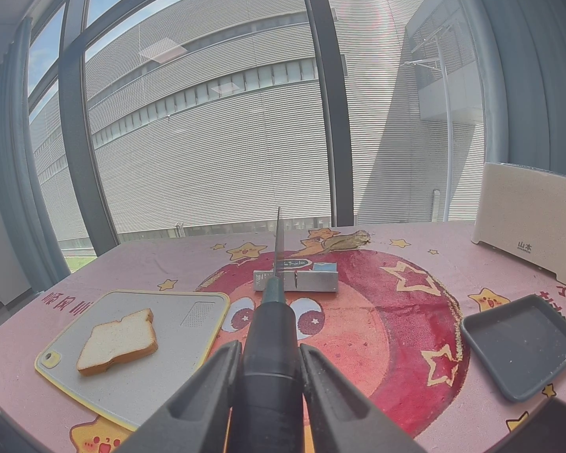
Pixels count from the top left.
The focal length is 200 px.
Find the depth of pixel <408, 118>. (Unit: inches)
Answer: about 26.8 in
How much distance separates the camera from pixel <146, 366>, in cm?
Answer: about 15.0 cm
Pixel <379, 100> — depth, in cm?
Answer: about 67.9 cm
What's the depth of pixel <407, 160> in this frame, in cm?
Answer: about 73.2 cm
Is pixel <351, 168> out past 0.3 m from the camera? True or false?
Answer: true
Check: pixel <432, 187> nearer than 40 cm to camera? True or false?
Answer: false
